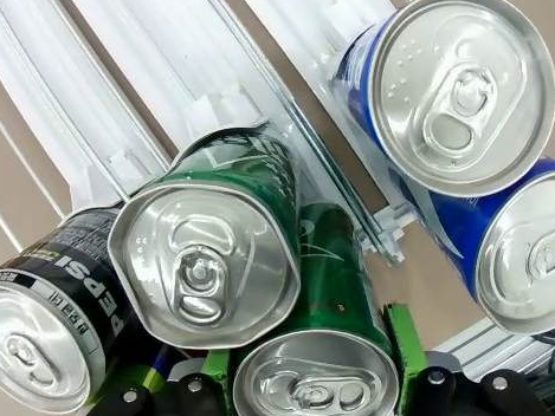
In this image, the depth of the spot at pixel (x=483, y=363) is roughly 45.2 cm.
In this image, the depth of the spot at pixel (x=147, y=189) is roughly 10.6 cm.
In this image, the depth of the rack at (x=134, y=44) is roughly 22.2 cm.
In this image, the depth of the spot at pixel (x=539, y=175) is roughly 9.9 cm.
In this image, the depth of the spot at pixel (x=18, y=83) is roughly 23.1 cm.
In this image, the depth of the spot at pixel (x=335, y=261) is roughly 14.7 cm.
